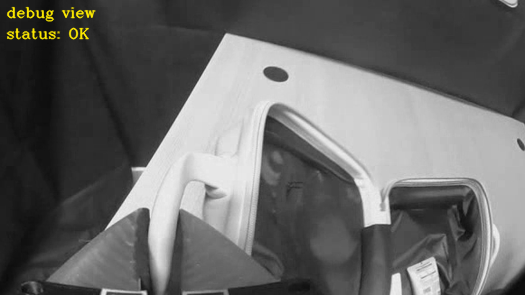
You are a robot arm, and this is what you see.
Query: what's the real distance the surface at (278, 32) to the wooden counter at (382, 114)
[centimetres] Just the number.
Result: 31.9
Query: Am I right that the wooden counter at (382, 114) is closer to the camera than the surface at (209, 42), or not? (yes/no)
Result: Yes
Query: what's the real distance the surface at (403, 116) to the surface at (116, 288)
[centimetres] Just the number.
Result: 62.9
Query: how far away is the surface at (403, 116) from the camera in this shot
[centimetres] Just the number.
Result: 58.2
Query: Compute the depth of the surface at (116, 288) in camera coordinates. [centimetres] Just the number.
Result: 7.5
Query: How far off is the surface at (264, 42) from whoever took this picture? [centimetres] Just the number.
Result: 66.0
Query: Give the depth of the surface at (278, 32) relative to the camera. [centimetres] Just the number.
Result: 63.2
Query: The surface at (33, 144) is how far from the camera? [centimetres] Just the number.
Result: 50.0
